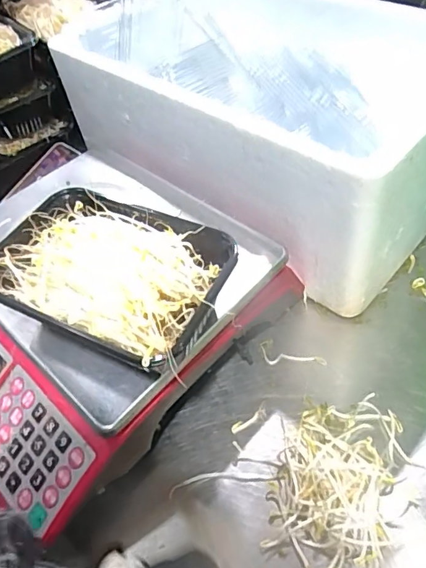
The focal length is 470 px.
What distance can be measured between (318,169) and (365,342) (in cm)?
20.7

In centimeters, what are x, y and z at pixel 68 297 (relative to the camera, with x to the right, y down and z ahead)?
(-10.7, 0.9, 35.5)

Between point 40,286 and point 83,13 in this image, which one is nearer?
point 40,286

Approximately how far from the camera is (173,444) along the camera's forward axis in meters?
0.45

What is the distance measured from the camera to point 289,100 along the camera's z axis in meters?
0.55

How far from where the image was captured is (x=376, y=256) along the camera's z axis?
0.44m

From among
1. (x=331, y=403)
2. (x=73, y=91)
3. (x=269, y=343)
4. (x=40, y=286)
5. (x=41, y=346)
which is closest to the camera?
(x=40, y=286)

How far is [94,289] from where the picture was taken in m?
0.35

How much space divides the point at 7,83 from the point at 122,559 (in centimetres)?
63.1

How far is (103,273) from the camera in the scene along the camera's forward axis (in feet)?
1.15

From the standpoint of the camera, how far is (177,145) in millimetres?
529

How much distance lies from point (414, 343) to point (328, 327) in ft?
0.29

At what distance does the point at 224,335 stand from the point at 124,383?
0.306 ft

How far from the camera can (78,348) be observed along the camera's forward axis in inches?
15.52

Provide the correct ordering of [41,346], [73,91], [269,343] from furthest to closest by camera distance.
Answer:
[73,91] → [269,343] → [41,346]

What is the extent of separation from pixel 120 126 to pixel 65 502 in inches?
16.32

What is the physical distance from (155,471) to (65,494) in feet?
0.28

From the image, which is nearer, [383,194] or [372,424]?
[383,194]

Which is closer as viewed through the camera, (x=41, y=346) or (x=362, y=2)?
(x=41, y=346)

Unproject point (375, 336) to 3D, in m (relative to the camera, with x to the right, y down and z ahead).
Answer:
(0.171, 0.055, 0.494)

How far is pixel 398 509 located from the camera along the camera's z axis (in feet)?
1.27

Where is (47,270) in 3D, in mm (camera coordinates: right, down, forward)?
(-126, -11, 366)

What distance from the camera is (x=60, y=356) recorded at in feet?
1.29
